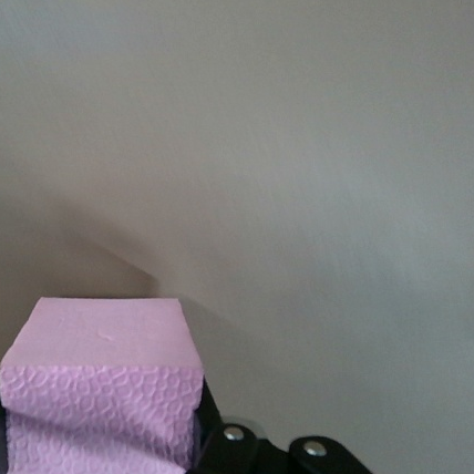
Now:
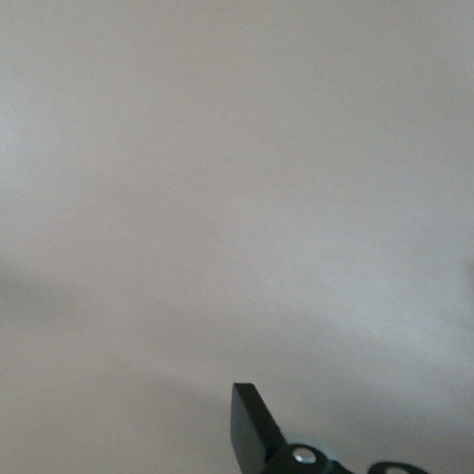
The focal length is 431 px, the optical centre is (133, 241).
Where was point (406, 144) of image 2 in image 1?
out of view
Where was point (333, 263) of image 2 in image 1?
[352, 230]
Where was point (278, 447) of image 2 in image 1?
on the gripper
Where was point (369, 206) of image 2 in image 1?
[449, 140]
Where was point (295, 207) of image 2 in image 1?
[312, 116]
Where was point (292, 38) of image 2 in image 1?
out of view
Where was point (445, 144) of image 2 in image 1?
out of view
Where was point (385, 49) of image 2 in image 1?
out of view
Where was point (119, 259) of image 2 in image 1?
out of view
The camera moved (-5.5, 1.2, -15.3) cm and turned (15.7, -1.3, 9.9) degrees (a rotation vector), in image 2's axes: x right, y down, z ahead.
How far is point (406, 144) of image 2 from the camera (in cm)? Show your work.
Same point in image 1: out of view, so can't triangulate
Depth ≈ 33.4 cm
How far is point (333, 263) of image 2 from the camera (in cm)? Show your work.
Same point in image 1: (352, 230)
Lens distortion: small
With the camera's turn undone = (352, 230) rotated by (-15.7, 1.3, -9.9) degrees = (374, 310)
Parallax in y = 310 - 263 = 47 px
Pixels from centre = 310 - 241 = 69 px
Depth = (focal length * move down - pixels from centre * move ahead) / parallax = (431 * 1.2 - 69 * (-15.3)) / 47 = (517.2 - (-1055.7)) / 47 = 1572.9 / 47 = 33.5 cm
